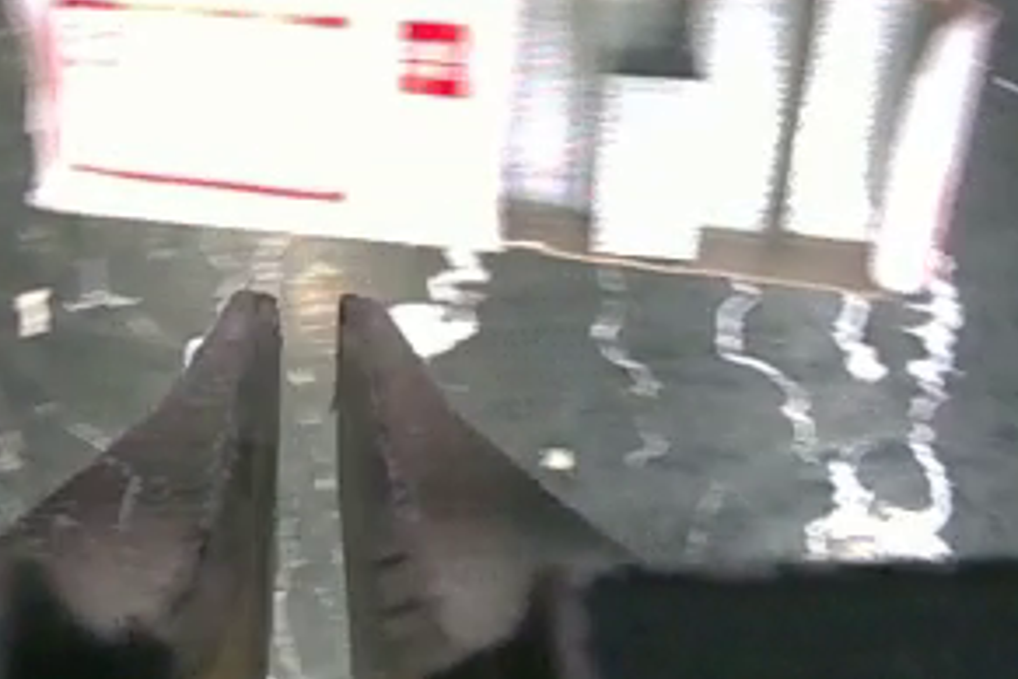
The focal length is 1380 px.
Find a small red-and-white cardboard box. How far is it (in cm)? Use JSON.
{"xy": [285, 92], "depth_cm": 18.4}
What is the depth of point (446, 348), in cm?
12.5
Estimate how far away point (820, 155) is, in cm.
18.3
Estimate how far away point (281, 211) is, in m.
0.192
